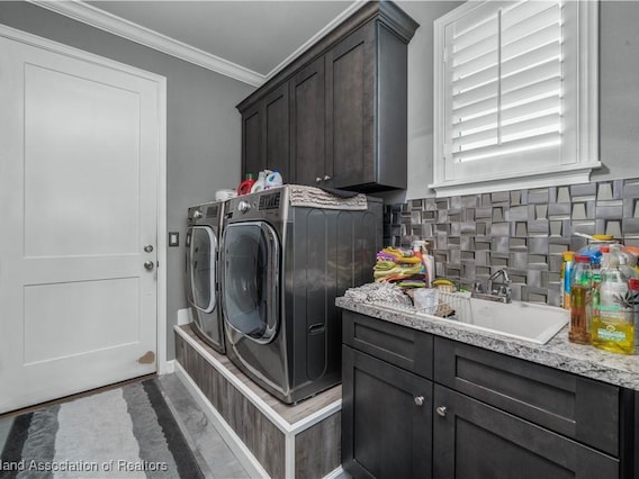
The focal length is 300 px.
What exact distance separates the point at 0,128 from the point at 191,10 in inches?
55.3

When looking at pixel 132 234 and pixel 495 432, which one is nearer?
pixel 495 432

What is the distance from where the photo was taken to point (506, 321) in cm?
130

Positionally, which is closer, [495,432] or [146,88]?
[495,432]

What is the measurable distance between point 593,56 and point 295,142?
5.17 feet

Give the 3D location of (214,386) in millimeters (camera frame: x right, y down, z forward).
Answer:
(-636, 888, 1818)

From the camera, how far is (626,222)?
42.5 inches

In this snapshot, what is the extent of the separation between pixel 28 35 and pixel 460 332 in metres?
2.96

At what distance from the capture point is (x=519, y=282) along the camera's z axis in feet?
4.42

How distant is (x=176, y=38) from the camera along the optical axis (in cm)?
238

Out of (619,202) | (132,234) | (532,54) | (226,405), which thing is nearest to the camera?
(619,202)

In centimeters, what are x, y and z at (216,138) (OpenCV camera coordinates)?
(-93, -91, 272)

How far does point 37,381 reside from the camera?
6.45 feet

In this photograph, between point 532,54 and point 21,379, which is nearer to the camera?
point 532,54

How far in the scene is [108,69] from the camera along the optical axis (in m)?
2.20

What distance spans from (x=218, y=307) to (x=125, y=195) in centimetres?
117

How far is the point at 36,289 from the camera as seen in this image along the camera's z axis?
197cm

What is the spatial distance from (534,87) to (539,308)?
96cm

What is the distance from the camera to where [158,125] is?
7.85 ft

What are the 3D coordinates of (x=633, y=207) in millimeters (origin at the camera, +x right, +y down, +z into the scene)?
(1134, -116, 1067)

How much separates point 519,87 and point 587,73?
239mm

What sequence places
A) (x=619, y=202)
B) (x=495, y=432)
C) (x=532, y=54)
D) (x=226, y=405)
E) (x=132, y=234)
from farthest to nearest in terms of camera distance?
1. (x=132, y=234)
2. (x=226, y=405)
3. (x=532, y=54)
4. (x=619, y=202)
5. (x=495, y=432)

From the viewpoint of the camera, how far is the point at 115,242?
2.23 m
